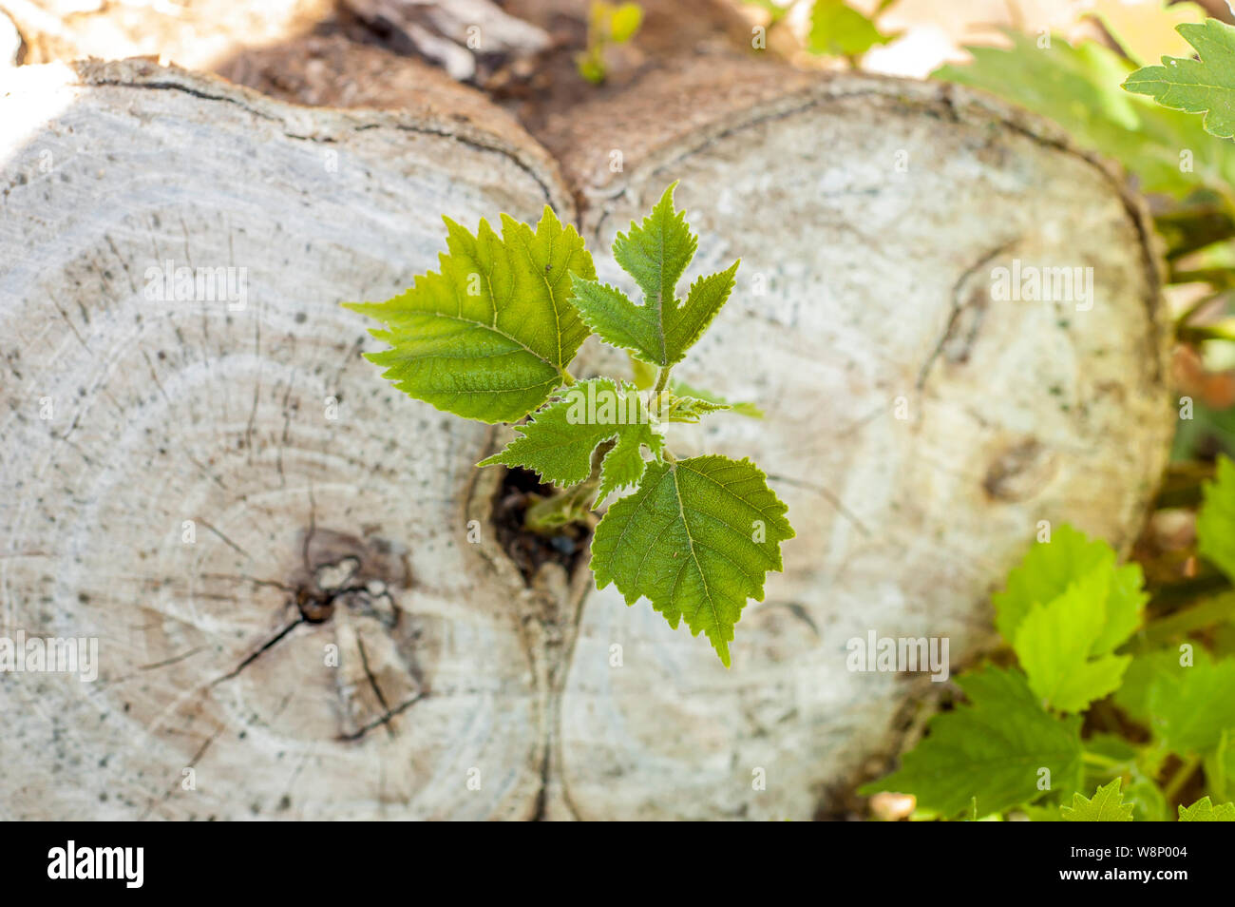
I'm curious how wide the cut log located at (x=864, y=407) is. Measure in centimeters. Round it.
Maybe 25 cm.
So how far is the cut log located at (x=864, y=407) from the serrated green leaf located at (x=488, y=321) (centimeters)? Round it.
Somewhere around 19 cm.
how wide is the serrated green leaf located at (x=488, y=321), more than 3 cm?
Yes.
